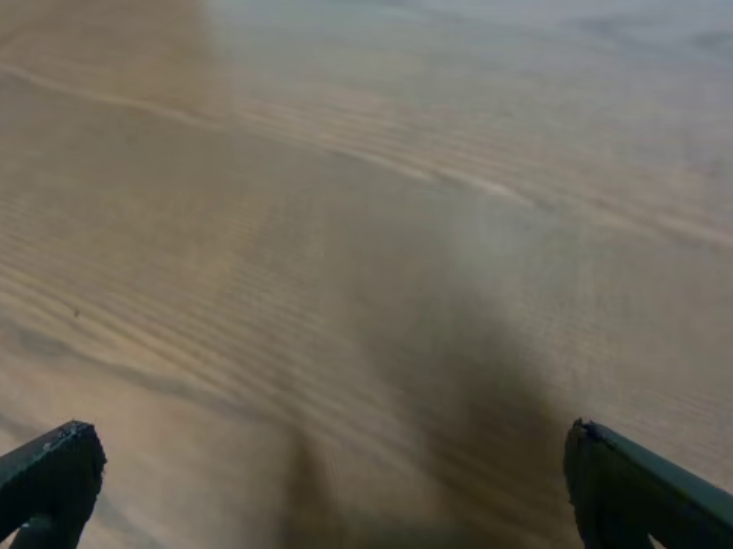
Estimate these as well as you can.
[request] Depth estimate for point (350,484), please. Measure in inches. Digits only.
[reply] 8.1
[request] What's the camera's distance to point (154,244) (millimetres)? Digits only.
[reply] 289
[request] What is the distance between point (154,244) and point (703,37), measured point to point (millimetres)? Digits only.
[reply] 466
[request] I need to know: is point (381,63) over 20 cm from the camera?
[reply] yep
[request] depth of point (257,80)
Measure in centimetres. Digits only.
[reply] 40.4
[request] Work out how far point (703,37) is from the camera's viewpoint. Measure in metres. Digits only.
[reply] 0.431
